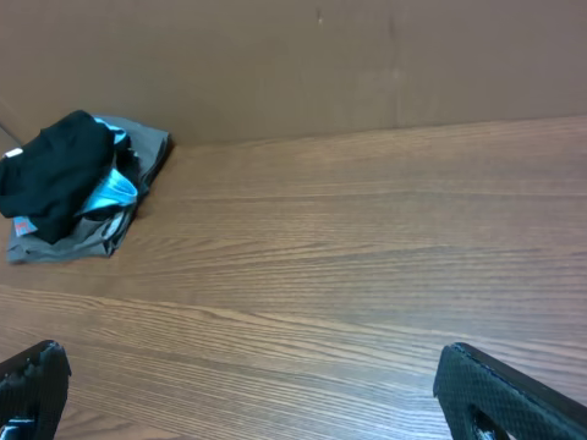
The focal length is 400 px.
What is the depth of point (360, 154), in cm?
68.0
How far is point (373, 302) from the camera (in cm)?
49.6
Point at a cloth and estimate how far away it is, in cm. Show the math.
Position in the image: (39, 183)
Edge pixels: (15, 216), (87, 114)
Span in the image = sqrt((87 - 15)**2 + (216 - 114)**2) = 125 px
True span ~ 22.0 cm
Distance from the camera = focal length * true span / span in the image = 400 * 22.0 / 125 = 70.4 cm
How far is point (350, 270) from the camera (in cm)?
53.6
